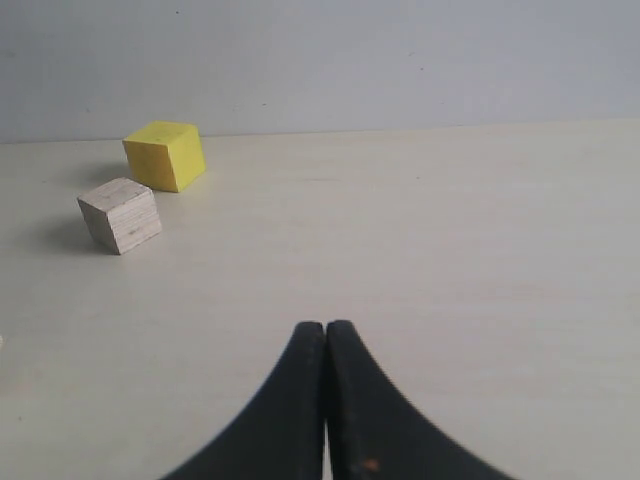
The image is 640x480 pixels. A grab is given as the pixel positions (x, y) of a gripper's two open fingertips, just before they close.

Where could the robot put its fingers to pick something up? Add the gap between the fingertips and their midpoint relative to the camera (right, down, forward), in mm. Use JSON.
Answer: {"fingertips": [[82, 222], [164, 216]], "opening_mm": 81, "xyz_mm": [-192, -1, 489]}

